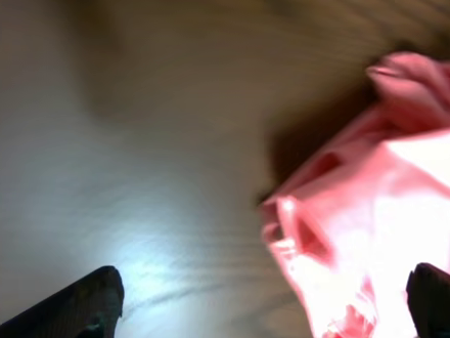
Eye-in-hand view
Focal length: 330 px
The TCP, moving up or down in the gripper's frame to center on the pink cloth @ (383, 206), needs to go 3.8 centimeters down.
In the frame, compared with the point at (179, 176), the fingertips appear lower.
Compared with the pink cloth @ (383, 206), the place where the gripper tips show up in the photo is lower.
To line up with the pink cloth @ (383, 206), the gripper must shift right.
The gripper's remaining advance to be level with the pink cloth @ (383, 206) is 9.8 centimeters.
